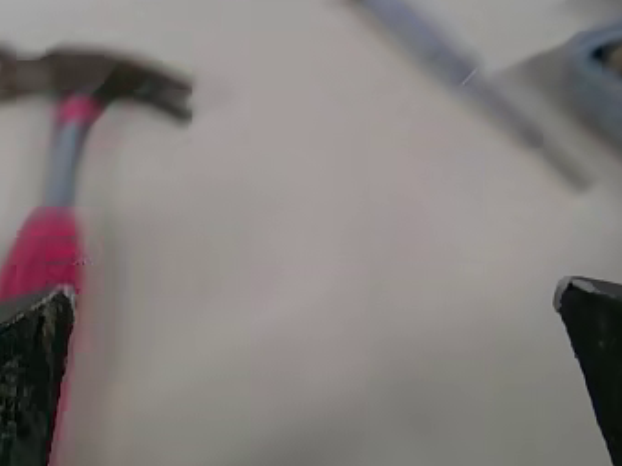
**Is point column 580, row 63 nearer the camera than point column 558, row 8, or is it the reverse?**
I'd say point column 580, row 63.

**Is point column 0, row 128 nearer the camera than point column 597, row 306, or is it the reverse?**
I'd say point column 597, row 306.

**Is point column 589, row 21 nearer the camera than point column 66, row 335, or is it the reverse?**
I'd say point column 66, row 335.

